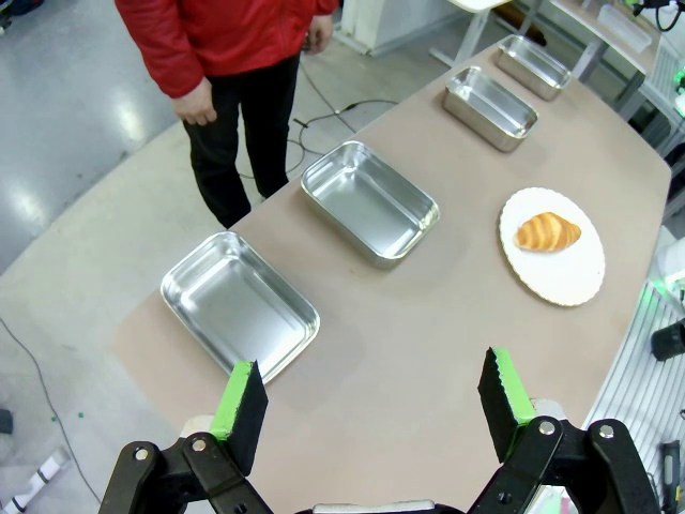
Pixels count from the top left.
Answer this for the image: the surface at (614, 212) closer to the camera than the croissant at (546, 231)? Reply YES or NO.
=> NO
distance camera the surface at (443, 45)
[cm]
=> 224.9 centimetres
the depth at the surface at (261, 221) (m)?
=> 0.559 metres
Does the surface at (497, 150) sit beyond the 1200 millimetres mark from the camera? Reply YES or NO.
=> NO
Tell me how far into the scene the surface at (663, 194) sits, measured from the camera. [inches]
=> 28.7 inches
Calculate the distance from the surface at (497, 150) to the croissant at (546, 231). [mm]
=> 207 millimetres
